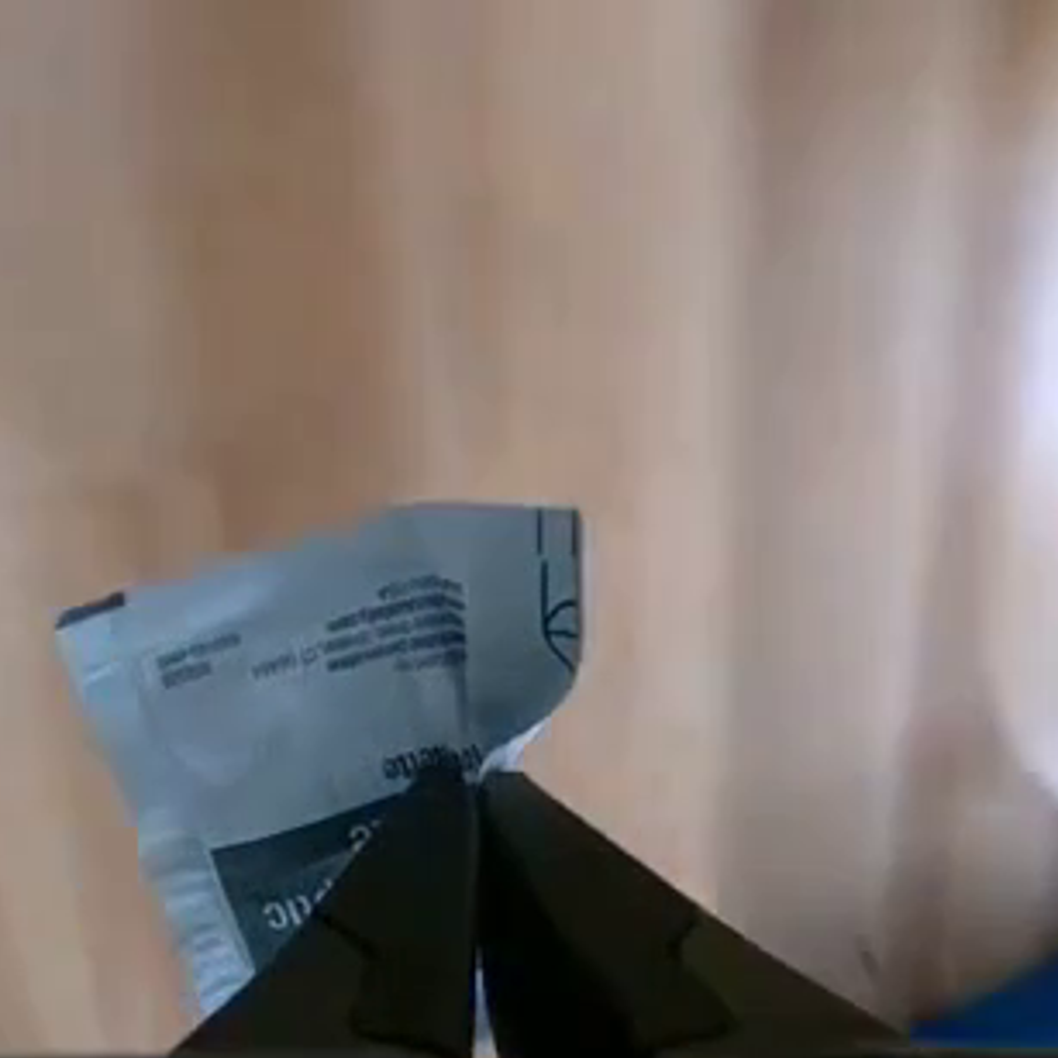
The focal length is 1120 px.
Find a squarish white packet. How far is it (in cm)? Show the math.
Location: (363, 656)
Endpoints: (134, 813), (577, 642)
Size in the image = √((577 - 134)² + (813 - 642)²) = 475 px
Physical size ≈ 4.6 cm
Depth = focal length · physical size / size in the image = 1120 · 4.6 / 475 = 10.8 cm
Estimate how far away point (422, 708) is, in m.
0.105
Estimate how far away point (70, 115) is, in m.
0.151
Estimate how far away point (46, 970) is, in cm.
19.9
